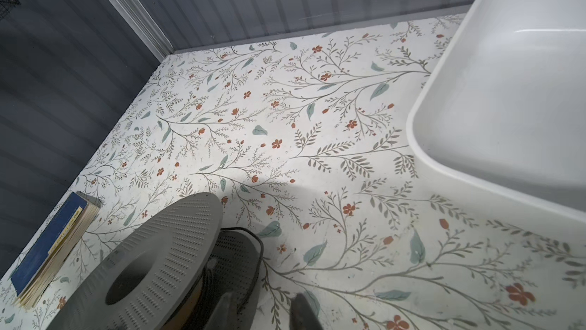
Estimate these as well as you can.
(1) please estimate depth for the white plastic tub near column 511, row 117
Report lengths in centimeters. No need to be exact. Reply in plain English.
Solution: That's 24 cm.
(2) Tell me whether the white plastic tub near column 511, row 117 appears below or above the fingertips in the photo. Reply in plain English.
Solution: In the photo, the white plastic tub near column 511, row 117 is above the fingertips.
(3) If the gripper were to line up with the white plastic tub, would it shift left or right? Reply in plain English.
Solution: The answer is right.
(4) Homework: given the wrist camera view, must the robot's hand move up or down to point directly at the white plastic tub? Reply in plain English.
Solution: Nudge it up.
